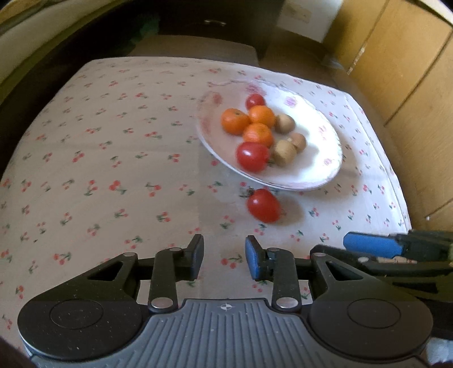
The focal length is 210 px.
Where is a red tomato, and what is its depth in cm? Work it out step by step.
Location: (252, 155)
Endpoints: (236, 151), (267, 161)
Apparent size = √((267 − 236)² + (161 − 151)²) = 33 px
Physical size ≈ 3.3 cm
Distance = focal length × physical size ÷ apparent size = 210 × 3.3 ÷ 33 = 21.0 cm
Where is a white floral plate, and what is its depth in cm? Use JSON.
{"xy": [313, 168], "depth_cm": 23.7}
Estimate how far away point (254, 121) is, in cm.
23.7
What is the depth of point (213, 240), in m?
0.187
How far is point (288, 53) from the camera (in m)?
1.054
